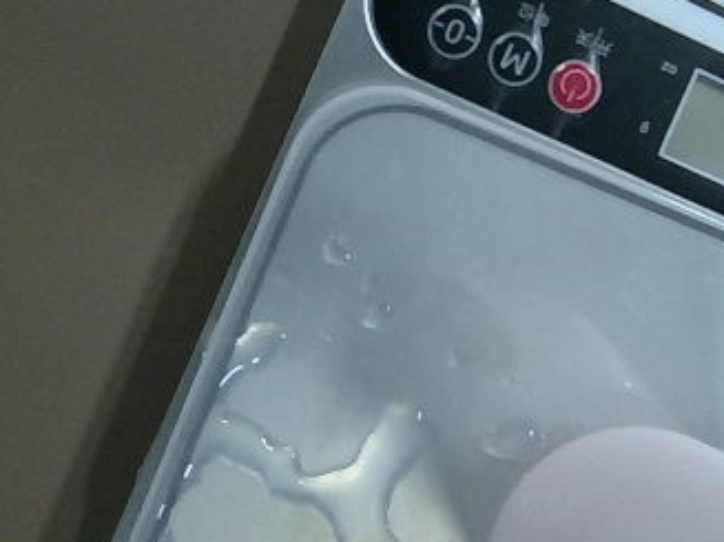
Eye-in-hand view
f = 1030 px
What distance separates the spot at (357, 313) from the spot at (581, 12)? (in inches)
roughly 3 in
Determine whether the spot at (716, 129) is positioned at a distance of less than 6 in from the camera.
no
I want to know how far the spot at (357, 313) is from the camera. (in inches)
roughly 8 in
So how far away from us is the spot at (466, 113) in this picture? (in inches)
roughly 8 in
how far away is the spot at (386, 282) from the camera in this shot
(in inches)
roughly 8 in
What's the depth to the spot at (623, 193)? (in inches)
roughly 8 in
